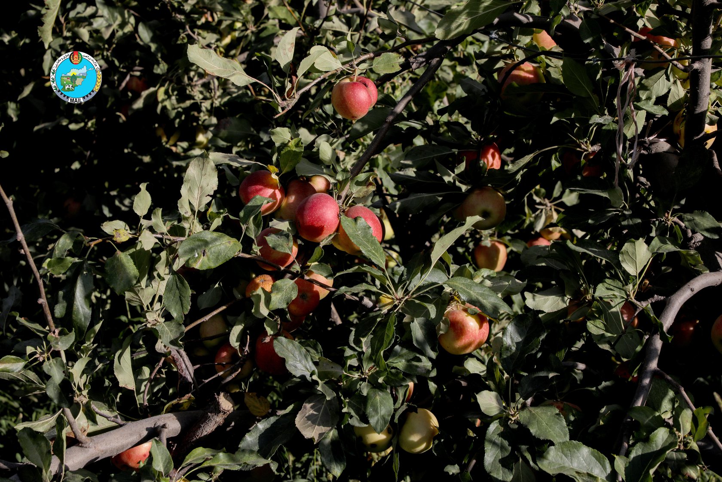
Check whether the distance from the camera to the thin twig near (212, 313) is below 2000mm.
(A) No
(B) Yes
B
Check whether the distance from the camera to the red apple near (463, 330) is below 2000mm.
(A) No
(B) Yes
B
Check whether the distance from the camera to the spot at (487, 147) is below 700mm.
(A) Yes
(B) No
B
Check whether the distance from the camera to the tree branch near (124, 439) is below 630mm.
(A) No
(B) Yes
A
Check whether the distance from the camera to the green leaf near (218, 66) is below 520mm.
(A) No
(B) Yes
A
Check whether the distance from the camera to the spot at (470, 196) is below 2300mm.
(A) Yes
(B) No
A
